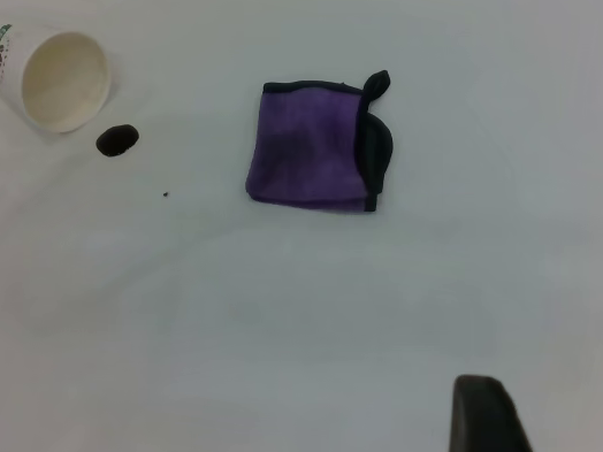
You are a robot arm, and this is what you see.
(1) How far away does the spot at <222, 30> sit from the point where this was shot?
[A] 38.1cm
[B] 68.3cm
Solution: [B]
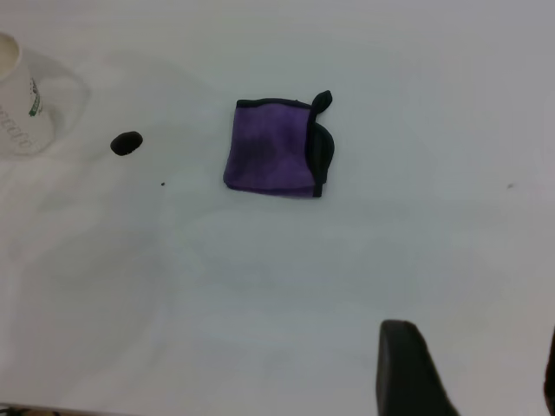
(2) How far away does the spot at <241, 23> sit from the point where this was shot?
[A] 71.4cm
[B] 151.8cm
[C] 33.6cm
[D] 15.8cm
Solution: [A]
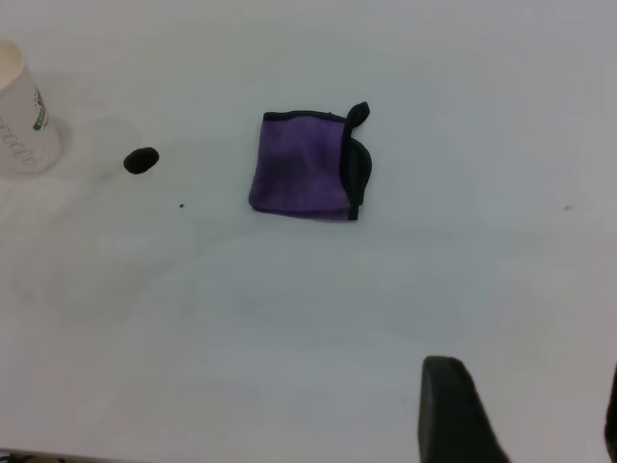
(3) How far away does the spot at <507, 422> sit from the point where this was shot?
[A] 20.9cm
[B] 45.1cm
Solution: [B]
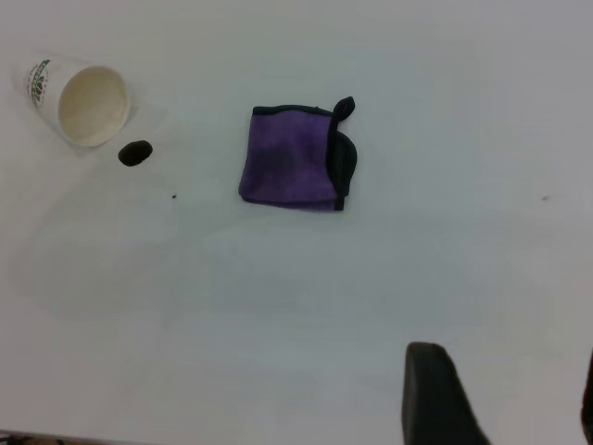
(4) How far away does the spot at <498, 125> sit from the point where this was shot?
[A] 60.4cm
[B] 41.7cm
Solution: [A]
